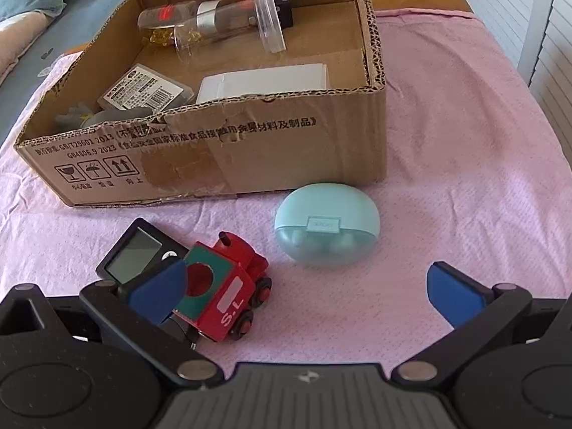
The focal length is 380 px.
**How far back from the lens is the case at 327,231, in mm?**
199

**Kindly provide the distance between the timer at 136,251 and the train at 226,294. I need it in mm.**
95

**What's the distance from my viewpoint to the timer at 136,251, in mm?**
221

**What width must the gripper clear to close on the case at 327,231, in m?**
0.059

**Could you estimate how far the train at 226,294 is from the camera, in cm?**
16.2

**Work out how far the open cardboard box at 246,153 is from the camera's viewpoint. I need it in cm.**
20.9

